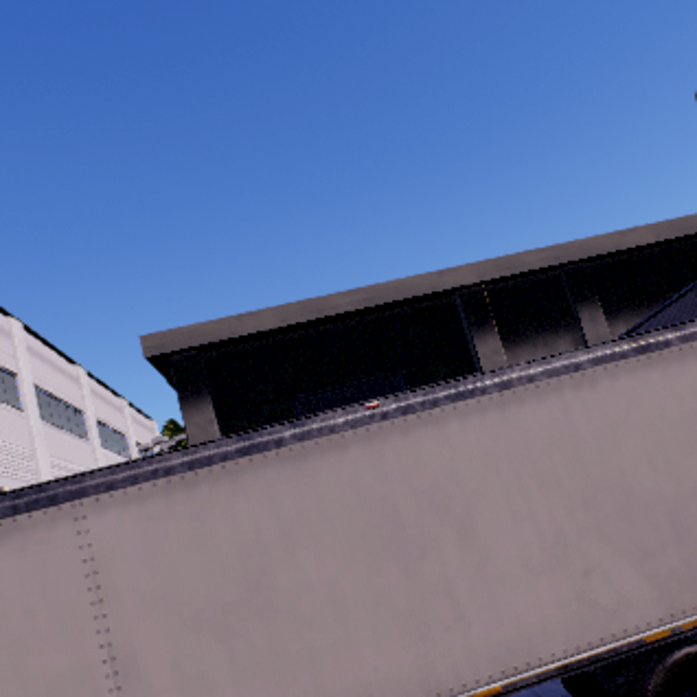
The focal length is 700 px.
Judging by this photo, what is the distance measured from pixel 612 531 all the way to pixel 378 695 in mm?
2596

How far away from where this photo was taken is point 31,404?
96.6 ft

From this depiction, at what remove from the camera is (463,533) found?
6185 mm

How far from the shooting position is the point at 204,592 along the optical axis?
6001mm

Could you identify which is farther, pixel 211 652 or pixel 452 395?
pixel 452 395

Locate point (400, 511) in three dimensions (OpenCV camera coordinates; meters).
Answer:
(0.49, 1.51, 6.23)

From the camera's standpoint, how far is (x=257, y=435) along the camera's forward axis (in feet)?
21.1

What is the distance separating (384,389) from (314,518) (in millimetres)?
18147

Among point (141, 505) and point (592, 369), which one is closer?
point (141, 505)

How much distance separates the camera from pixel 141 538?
6119 millimetres

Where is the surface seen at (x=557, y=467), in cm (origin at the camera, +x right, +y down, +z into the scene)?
(199, 116, 638)

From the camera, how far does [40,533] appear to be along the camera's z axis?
6112mm

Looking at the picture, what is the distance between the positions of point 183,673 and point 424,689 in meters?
2.04

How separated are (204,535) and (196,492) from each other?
0.39 m

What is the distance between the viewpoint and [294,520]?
6.19 metres

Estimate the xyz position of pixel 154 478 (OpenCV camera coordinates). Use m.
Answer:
(-1.66, 1.18, 6.25)

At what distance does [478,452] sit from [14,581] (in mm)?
4113

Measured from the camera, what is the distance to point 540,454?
21.0ft

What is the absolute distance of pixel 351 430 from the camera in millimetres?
6429

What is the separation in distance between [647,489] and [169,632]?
14.7ft
